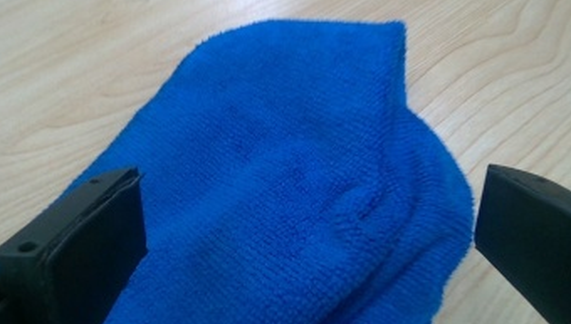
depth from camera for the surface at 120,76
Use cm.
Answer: 19.0 cm
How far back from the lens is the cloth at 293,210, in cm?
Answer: 12.5 cm
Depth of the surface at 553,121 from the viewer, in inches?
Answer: 6.9 in
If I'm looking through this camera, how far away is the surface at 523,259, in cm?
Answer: 8.5 cm
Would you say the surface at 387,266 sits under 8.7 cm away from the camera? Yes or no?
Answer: No
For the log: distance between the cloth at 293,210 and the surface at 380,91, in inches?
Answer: 2.2 in
